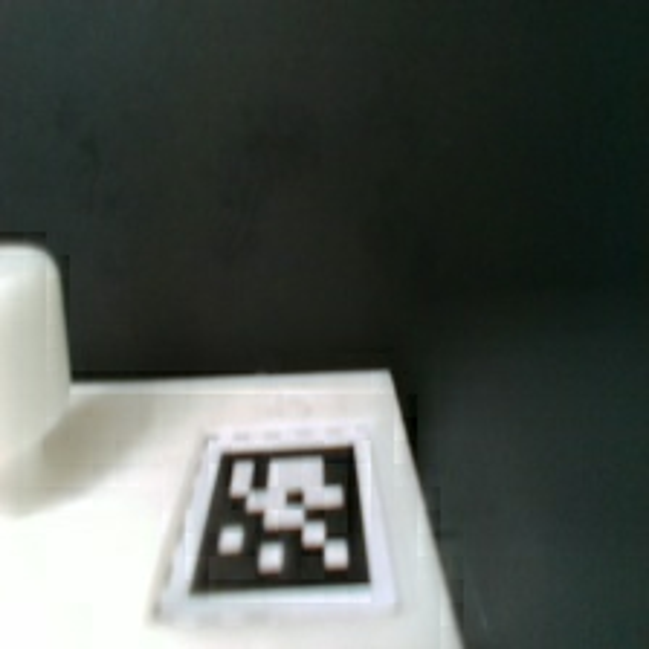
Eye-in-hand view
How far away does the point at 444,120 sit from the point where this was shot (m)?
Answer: Around 0.083 metres
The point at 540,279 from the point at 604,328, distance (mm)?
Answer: Around 14 millimetres
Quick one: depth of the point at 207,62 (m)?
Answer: Around 0.081 metres
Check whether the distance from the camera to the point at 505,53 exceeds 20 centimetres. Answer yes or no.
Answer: No
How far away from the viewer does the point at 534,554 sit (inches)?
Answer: Around 3.8 inches
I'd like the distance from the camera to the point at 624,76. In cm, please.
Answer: Around 8.2 centimetres
